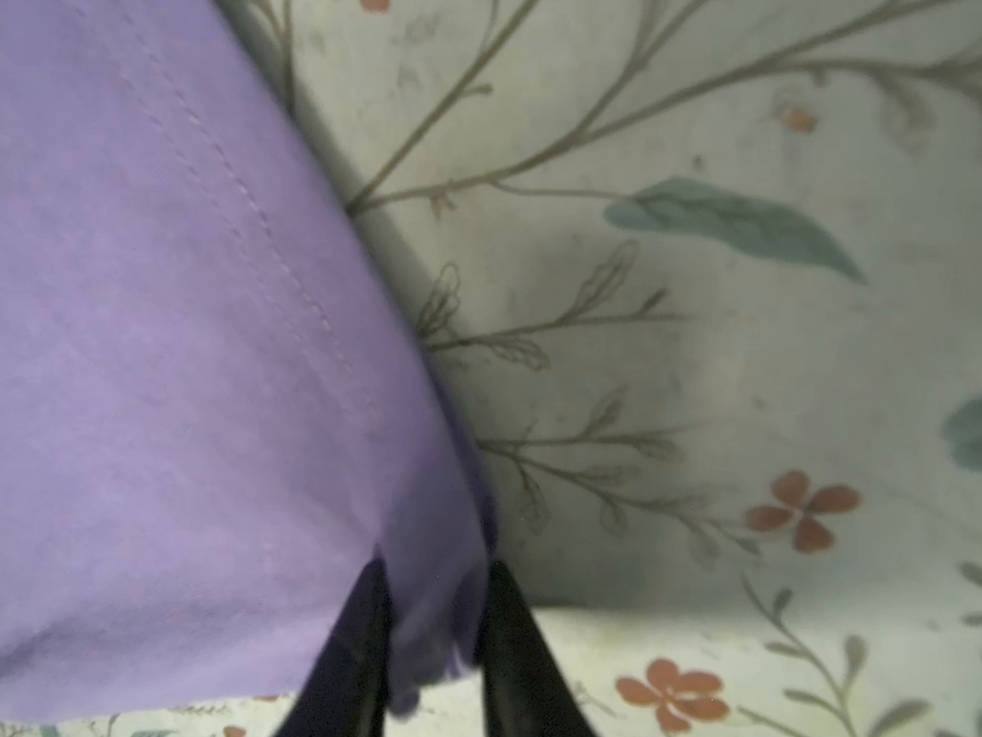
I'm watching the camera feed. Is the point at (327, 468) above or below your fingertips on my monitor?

above

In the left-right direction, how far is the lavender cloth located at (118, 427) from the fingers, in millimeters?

left by 62

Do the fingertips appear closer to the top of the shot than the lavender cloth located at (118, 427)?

no

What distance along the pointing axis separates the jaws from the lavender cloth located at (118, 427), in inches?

0.6

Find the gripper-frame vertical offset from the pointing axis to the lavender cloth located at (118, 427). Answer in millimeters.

up by 26

